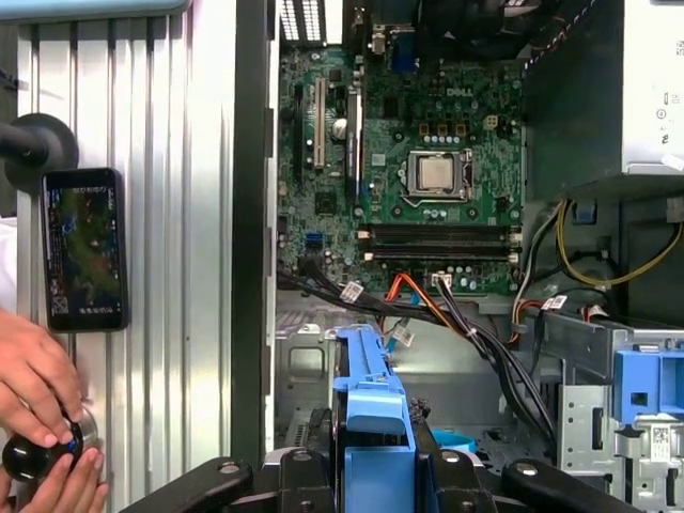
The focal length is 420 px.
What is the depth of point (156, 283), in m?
0.440
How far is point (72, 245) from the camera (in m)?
0.426
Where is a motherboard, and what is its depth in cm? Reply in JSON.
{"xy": [400, 171], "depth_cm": 41.9}
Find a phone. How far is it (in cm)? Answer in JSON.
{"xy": [81, 200], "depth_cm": 42.5}
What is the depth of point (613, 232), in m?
0.434
